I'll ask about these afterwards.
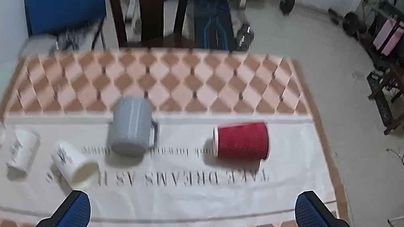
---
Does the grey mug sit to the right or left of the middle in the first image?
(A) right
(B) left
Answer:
B
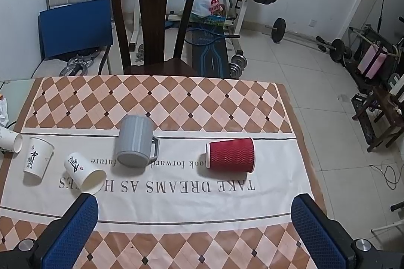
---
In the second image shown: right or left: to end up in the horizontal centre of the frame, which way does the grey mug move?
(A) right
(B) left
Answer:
A
